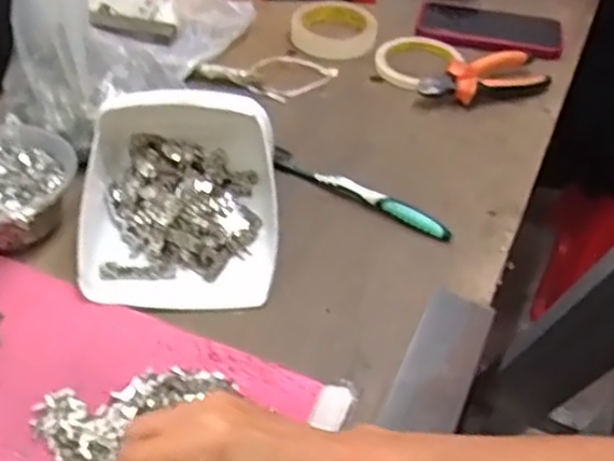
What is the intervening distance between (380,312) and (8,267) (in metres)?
0.29

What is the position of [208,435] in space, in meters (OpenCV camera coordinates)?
(-0.047, 0.098, 0.359)

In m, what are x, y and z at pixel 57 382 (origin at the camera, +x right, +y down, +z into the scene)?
(-0.166, 0.102, 0.497)

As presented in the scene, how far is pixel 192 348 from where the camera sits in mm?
523

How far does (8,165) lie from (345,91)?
354 millimetres

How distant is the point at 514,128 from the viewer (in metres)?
0.75

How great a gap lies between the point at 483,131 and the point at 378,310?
25.9 cm

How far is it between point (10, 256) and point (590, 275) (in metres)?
0.62

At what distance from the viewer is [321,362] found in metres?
0.53

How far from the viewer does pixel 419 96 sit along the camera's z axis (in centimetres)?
76.1

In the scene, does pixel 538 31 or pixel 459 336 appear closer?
pixel 459 336

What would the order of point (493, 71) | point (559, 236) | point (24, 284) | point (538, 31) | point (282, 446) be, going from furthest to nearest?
point (559, 236), point (538, 31), point (493, 71), point (24, 284), point (282, 446)

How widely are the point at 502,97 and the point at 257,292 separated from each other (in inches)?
14.33

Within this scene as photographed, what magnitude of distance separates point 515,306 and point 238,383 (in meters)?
1.13

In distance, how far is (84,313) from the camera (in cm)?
54.0

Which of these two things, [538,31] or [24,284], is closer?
[24,284]

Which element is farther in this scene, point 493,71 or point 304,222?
point 493,71

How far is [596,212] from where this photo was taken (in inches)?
55.43

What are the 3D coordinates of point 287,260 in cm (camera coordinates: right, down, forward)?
(-1.6, 2.4, 60.3)

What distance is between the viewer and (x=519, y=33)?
3.057 feet

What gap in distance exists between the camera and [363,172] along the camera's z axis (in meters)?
0.70

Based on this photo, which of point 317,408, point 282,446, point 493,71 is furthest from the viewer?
point 493,71

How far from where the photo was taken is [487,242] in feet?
2.07
